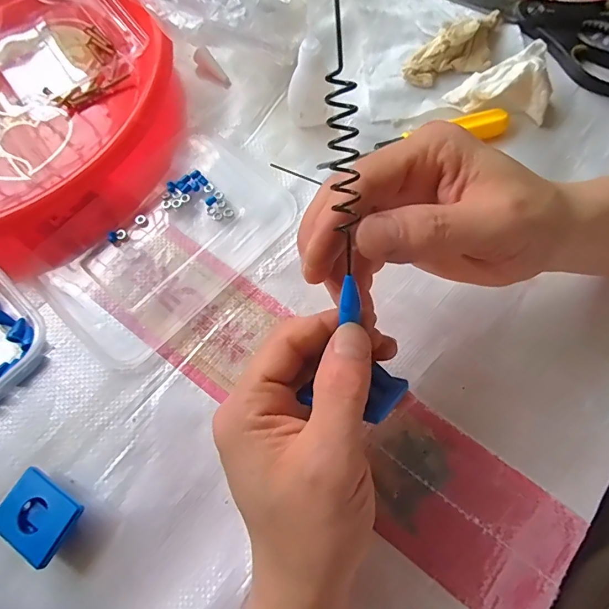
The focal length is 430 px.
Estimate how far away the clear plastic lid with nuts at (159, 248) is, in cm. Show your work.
Edges: (75, 335), (261, 166)
Actual size ~ 17.6 cm
Size in pixels = sqrt((261 - 75)**2 + (335 - 166)**2) = 251 px
Distance = focal length * actual size / size in pixels = 430 * 17.6 / 251 = 30.2 cm
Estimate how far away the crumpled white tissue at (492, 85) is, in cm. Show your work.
Edges: (442, 99), (546, 44)
Actual size ~ 8.8 cm
Size in pixels = sqrt((546 - 442)**2 + (99 - 44)**2) = 118 px
Distance = focal length * actual size / size in pixels = 430 * 8.8 / 118 = 32.1 cm
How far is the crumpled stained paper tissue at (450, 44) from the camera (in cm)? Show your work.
Edges: (403, 77), (499, 11)
Actual size ~ 9.1 cm
Size in pixels = sqrt((499 - 403)**2 + (77 - 11)**2) = 116 px
Distance = focal length * actual size / size in pixels = 430 * 9.1 / 116 = 33.7 cm
